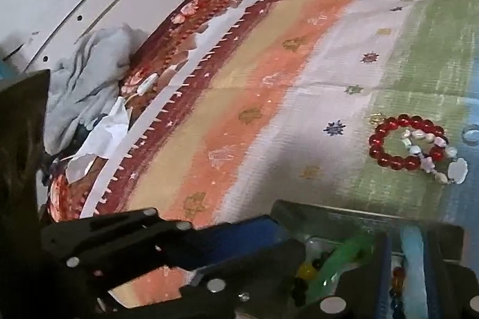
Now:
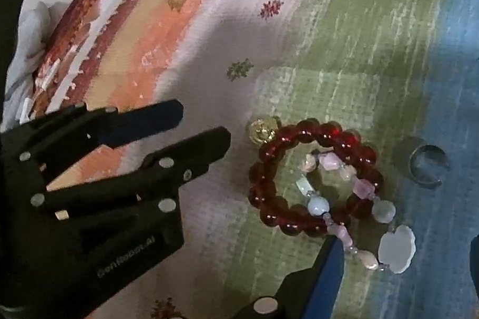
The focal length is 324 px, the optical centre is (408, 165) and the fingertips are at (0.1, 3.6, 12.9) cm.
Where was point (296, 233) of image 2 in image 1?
[399, 168]
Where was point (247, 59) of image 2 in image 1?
[358, 84]
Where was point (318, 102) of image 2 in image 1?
[408, 107]
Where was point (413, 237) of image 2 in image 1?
[466, 164]
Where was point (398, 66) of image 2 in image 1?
[452, 90]
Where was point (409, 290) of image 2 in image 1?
[465, 193]
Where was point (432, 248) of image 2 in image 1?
[476, 173]
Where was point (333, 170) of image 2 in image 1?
[420, 138]
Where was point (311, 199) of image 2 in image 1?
[410, 147]
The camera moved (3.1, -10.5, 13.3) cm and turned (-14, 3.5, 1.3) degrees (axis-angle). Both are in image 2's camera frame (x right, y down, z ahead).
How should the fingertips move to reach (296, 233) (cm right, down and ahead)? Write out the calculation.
Same point in image 1: (399, 168)
Lens distortion: small
With the camera's turn undone = (399, 168) rotated by (14, -3.5, -1.3) degrees = (378, 88)
Shift in y = 88 − 233 = -145 px
Pixels from centre = 88 − 165 = -77 px
Depth = (focal length × move down − pixels from centre × move ahead) ÷ shift = (324 × (-10.5) − (-77) × 13.3) ÷ (-145) = (-3402 − (-1024.1)) ÷ (-145) = -2377.9 ÷ (-145) = 16.4 cm
Right of the camera ≈ -6.0 cm
Down from the camera ≈ 3.7 cm
From the fingertips = (right, down, depth) − fingertips = (-6.0, 3.7, 16.4) − (0.1, 3.6, 12.9) = (-6.1, 0.1, 3.5) cm
Between the fingers? no
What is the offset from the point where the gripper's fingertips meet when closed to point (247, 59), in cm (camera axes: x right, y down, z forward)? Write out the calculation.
Same point in image 1: (358, 84)
Lens distortion: too large to triangulate
Depth by eye ≈ 20.1 cm
Right of the camera ≈ -11.5 cm
Down from the camera ≈ -7.6 cm
From the fingertips = (right, down, depth) − fingertips = (-11.5, -7.6, 20.1) − (0.1, 3.6, 12.9) = (-11.6, -11.2, 7.2) cm
Between the fingers? no
